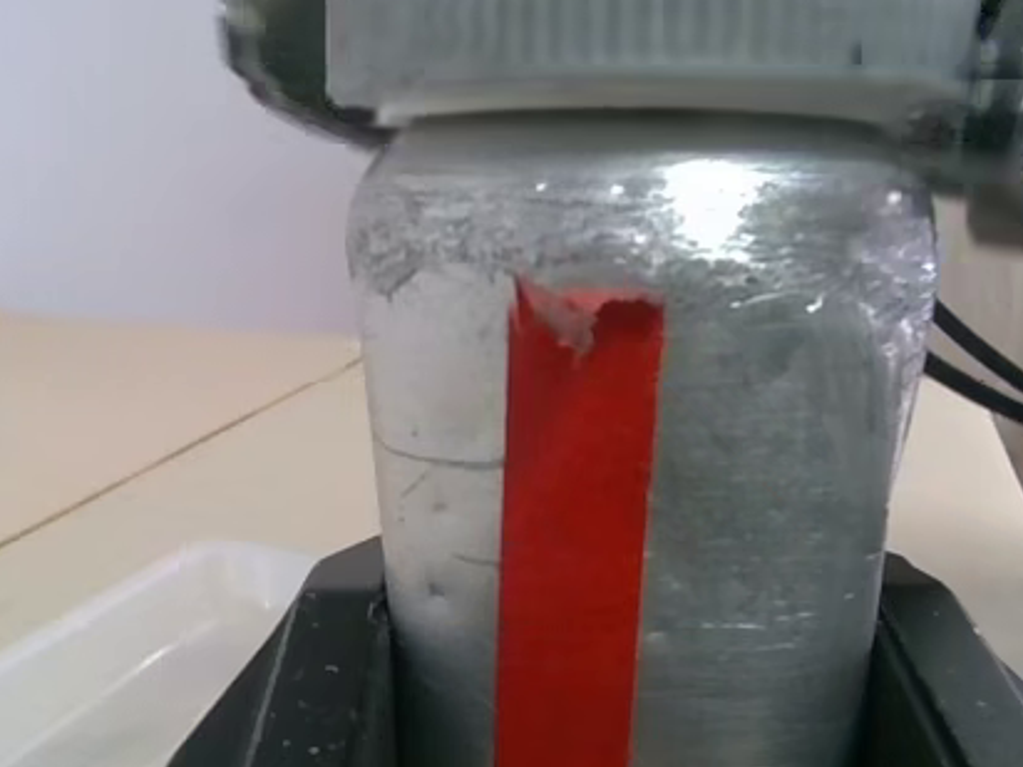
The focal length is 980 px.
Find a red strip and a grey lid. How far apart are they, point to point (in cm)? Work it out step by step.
Red strip: pixel (584, 351), depth ~ 6.0 cm
Grey lid: pixel (743, 16), depth ~ 5.6 cm
Difference in the image plane ~ 2.1 cm
Depth difference = 6.0 - 5.6 = 0.4 cm
Straight-line distance = sqrt(difference in the image plane**2 + depth difference**2) = sqrt(2.1**2 + 0.4**2) = 2.1 cm
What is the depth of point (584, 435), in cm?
6.1
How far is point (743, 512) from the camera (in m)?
0.062
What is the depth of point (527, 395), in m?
0.061
